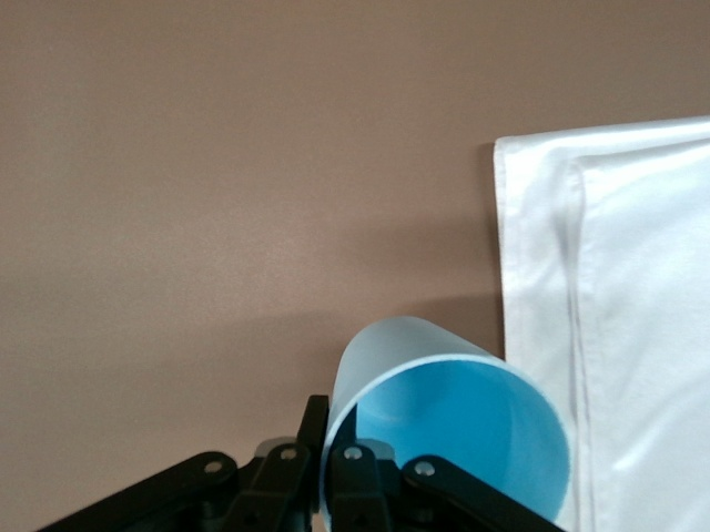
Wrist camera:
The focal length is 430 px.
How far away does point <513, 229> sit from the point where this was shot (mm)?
Somewhere near 260 mm.
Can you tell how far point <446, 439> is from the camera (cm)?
The depth is 19.5 cm.
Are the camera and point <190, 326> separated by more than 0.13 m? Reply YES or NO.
YES
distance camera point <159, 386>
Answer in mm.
It's about 280 mm away.
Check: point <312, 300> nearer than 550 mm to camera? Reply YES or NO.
YES
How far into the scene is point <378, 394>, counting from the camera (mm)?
Close to 217 mm.
